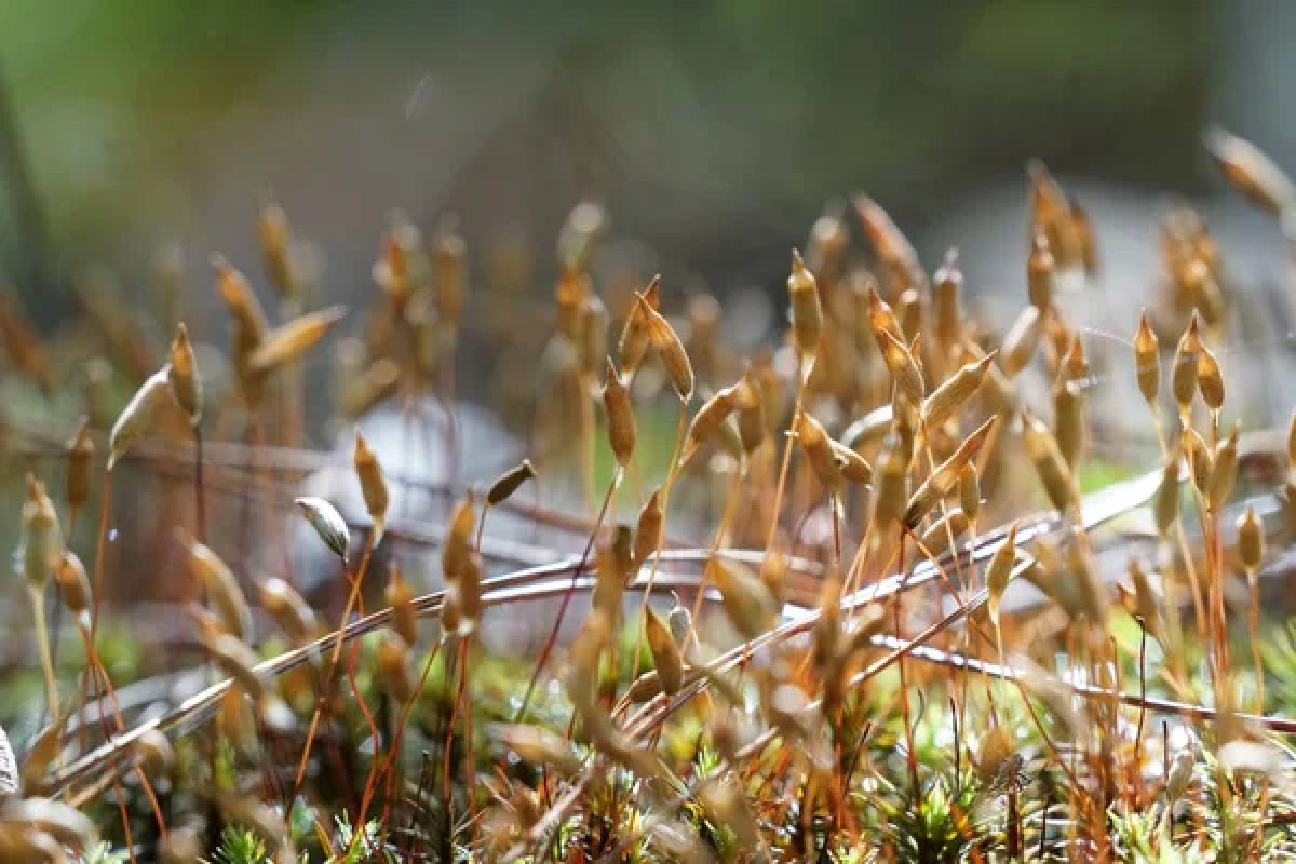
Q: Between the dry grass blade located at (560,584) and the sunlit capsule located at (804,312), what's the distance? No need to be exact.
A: approx. 2 cm
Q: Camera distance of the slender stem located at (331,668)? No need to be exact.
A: approx. 8 cm
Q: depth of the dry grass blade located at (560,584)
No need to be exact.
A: approx. 9 cm
